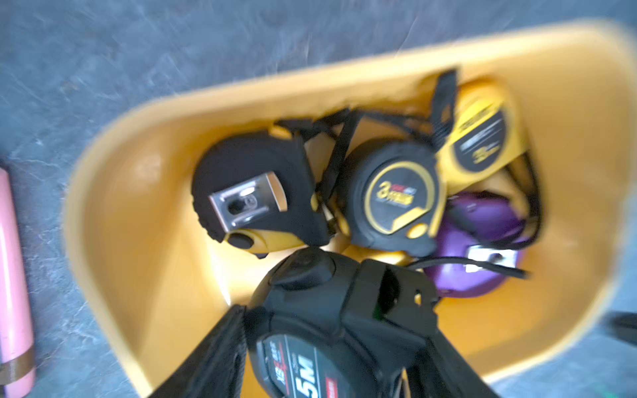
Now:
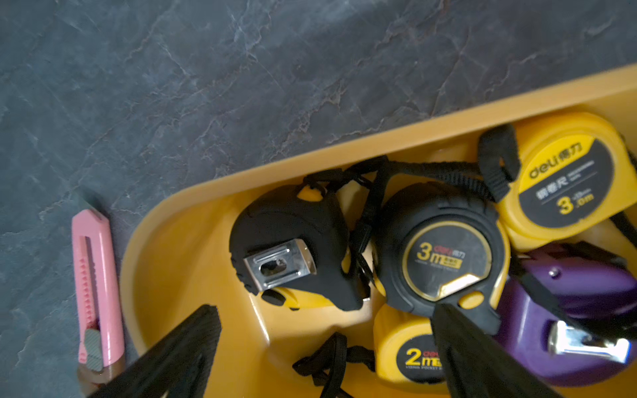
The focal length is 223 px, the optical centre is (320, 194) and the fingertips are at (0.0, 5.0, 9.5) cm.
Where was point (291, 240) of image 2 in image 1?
[262, 174]
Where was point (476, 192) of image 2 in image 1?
[422, 141]
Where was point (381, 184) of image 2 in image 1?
[348, 132]
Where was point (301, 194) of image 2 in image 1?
[272, 132]
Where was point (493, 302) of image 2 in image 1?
[433, 232]
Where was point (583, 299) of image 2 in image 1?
[488, 225]
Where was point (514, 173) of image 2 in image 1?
[451, 125]
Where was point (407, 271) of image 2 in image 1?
[369, 208]
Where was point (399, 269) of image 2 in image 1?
[363, 207]
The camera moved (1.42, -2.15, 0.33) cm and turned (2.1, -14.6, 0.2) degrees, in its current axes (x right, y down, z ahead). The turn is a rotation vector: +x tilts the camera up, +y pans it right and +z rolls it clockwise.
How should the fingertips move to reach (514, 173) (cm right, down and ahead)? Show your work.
Match in image 1: (451, 125)
Lens distortion: small, but non-square pixels can throw off triangulation
Estimated depth ≈ 10.0 cm
Right of the camera = (x - centre x) * depth / focal length = (514 - 320) * 10.0 / 223 = 8.7 cm
Down from the camera = (y - centre y) * depth / focal length = (173 - 194) * 10.0 / 223 = -0.9 cm
From the fingertips = (right, down, depth) - fingertips = (8.7, -0.9, 10.0) - (0.0, 5.0, 9.5) = (8.7, -5.9, 0.5) cm
If I closed now, would that point be between the fingertips? no
